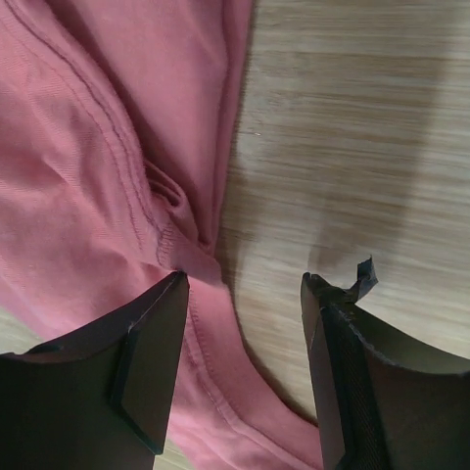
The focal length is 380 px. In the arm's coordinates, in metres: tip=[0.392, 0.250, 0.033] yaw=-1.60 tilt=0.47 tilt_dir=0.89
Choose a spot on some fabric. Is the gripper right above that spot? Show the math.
Fabric: at (86, 113)
Where the gripper would land: (257, 258)
Offset right in the image ≈ -0.059 m
Offset up in the image ≈ 0.058 m
Image right, in the arm's axes = (cos(yaw), sin(yaw)) = (cos(-1.60), sin(-1.60)) = (-0.029, -1.000)
Image up, in the arm's axes = (-sin(yaw), cos(yaw)) = (1.000, -0.029)
Move = offset right × image right + offset up × image up = -0.059 × (-0.029, -1.000) + 0.058 × (1.000, -0.029) = (0.060, 0.057) m
New position = tip + move = (0.392, 0.250) + (0.060, 0.057) = (0.452, 0.307) m
Distance to move = √(0.060² + 0.057²) = 0.083 m
Lined up (within 0.02 m)? 0.083 ≥ 0.02, so no
